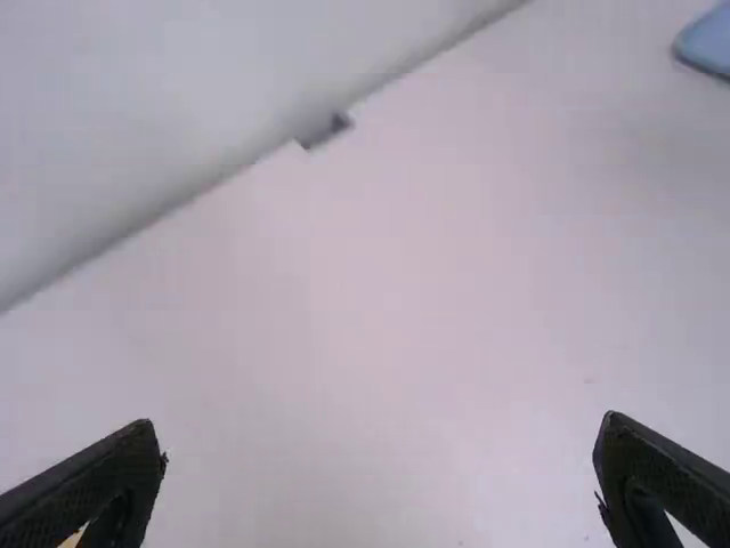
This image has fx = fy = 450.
Quick one: depth of the point at column 51, row 267?
A. 43.5 cm B. 76.2 cm

A

How far is the point at column 253, row 187 away from the point at column 534, row 208?
A. 136.4 cm B. 47.4 cm C. 27.9 cm D. 80.4 cm

C

How far off is the point at column 139, row 345 from the point at column 395, row 419?
A. 22.5 cm B. 15.5 cm

A

Compute the norm of the vector from the point at column 142, row 364 to the point at column 338, row 417.
A. 4.1 cm B. 8.4 cm C. 17.2 cm

C

Where along the depth axis is the point at column 142, row 364, counting from the camera?
A. 36.4 cm B. 25.7 cm

A

Of the point at column 395, row 419 and the point at column 139, row 345, which is a longer way from the camera?
A. the point at column 395, row 419 B. the point at column 139, row 345

B

Distance of the point at column 338, row 417 from the lens?
A. 19.8 cm B. 54.1 cm C. 32.7 cm

C

